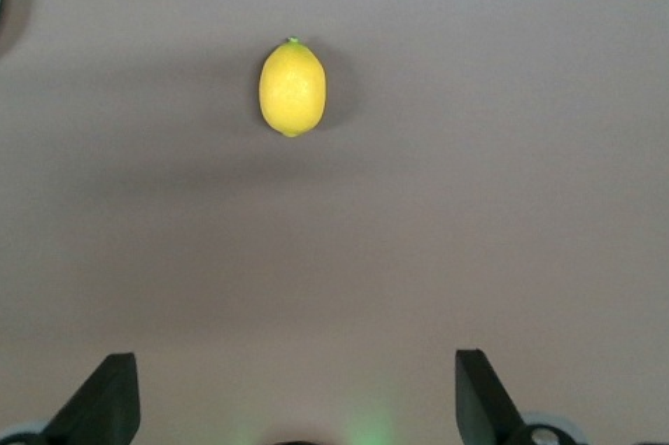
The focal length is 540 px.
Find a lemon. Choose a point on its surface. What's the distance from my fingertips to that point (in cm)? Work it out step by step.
Where the fingertips would meet: pixel (297, 358), depth ≈ 16.4 cm
Lemon: pixel (291, 88), depth ≈ 48.0 cm
Forward = object depth - fingertip depth = 48.0 - 16.4 = 31.6 cm
Right of the fingertips ≈ -2.6 cm
Down from the fingertips ≈ -12.4 cm
Straight-line distance = sqrt(forward^2 + right^2 + down^2) = sqrt(31.6^2 + (-2.6)^2 + (-12.4)^2) = 34.0 cm
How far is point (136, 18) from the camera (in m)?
0.525
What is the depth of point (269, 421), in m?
0.680
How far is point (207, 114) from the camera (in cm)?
55.5
